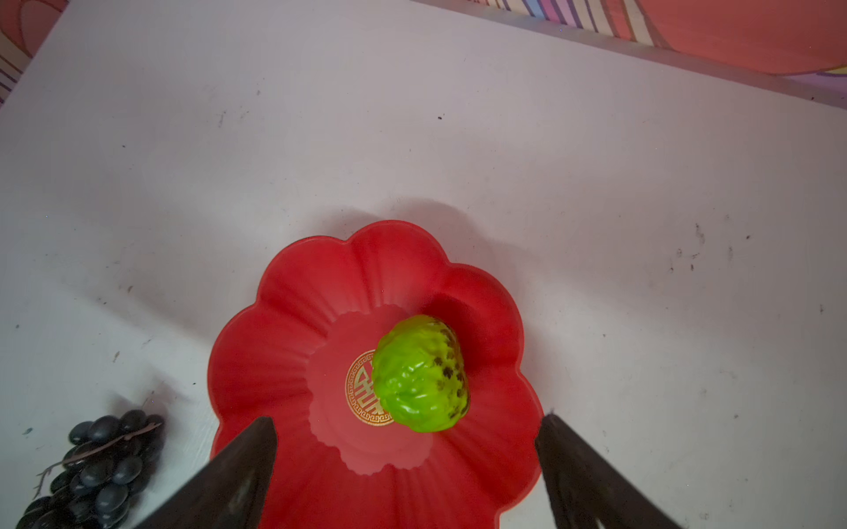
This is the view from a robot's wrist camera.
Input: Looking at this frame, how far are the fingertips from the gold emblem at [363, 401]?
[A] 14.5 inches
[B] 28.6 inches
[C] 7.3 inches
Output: C
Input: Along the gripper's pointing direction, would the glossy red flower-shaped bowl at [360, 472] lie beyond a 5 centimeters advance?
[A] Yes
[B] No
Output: A
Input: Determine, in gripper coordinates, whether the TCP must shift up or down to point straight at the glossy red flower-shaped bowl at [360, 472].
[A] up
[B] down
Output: B
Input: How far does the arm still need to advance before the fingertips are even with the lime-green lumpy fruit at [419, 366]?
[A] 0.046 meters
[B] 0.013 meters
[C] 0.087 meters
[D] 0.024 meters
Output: C
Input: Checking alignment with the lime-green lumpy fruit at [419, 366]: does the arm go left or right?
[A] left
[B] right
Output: B
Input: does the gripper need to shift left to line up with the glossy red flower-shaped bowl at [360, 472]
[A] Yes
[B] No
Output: A
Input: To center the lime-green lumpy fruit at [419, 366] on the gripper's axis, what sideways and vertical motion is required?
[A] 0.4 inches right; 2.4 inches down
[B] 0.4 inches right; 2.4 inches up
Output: A
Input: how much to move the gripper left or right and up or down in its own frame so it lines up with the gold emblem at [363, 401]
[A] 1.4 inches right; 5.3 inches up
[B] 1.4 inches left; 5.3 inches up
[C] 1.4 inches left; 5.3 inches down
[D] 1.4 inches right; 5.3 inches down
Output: C
